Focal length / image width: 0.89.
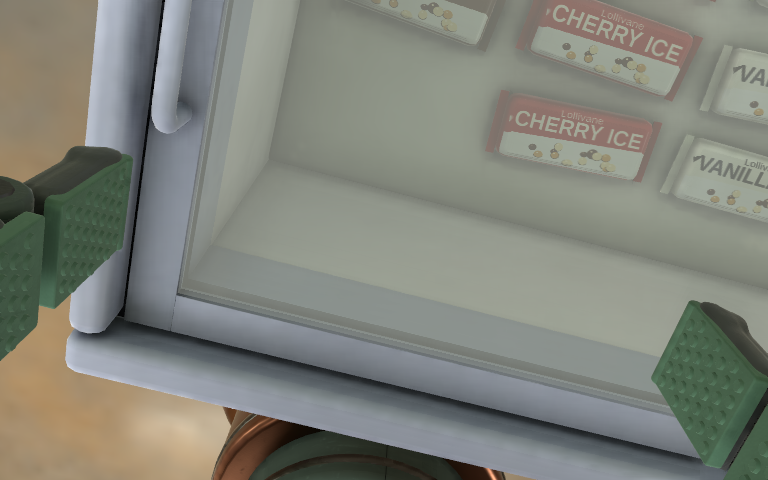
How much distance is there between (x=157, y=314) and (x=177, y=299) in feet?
0.06

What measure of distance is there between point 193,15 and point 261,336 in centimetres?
19.6

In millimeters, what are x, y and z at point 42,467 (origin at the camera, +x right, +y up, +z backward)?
(-716, -477, -1438)

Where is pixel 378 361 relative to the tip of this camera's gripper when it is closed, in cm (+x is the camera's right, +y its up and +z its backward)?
(-0.9, -7.0, -27.0)

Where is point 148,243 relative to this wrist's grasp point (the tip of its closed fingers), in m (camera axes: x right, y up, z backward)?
(-0.148, 0.006, -0.243)

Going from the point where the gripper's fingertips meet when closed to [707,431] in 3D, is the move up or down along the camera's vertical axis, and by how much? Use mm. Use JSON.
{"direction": "down", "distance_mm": 34}

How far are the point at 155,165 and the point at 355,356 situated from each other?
169 mm

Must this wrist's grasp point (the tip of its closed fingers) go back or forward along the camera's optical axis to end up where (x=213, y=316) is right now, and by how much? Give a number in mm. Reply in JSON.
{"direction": "forward", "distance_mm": 261}

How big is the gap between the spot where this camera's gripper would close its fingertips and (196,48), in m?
0.25

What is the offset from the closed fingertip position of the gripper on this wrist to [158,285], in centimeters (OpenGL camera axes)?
(-14.5, -2.0, -25.4)

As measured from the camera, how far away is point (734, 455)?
0.15 m

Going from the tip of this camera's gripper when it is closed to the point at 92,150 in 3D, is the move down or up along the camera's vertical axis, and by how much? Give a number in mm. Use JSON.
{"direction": "up", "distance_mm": 28}

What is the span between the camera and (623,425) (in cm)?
45.4

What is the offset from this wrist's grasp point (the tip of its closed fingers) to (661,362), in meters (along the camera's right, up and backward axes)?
(0.065, -0.023, -0.005)

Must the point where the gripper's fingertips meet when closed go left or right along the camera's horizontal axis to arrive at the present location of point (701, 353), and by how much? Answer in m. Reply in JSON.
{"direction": "right", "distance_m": 0.068}

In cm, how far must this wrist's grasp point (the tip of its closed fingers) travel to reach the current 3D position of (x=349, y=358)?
28.0

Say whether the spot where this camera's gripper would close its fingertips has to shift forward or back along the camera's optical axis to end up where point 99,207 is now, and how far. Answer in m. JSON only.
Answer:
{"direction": "back", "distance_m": 0.022}

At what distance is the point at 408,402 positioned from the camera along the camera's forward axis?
1.441 feet

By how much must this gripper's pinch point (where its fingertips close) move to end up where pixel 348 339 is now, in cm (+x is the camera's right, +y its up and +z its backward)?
(-2.8, -5.5, -26.5)

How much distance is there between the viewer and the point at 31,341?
51.87 inches
